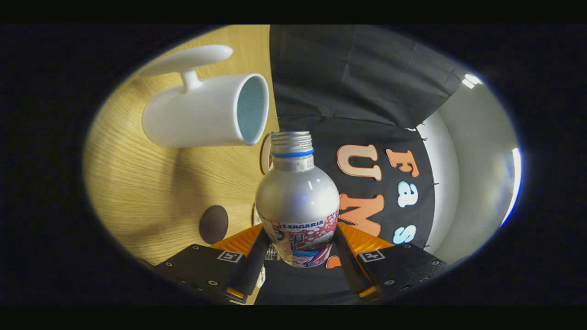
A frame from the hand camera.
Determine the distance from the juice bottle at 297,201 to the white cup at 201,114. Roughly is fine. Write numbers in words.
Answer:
Nine centimetres
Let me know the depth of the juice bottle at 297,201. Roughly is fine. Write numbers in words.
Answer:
Nine centimetres
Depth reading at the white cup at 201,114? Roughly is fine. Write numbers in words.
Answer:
Seven centimetres
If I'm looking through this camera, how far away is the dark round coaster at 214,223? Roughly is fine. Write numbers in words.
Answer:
Twenty-two centimetres
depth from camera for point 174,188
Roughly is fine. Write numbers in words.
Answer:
Thirteen centimetres
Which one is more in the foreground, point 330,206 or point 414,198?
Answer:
Point 330,206
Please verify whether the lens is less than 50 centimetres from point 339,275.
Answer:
No
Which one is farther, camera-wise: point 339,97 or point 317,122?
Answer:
Point 317,122
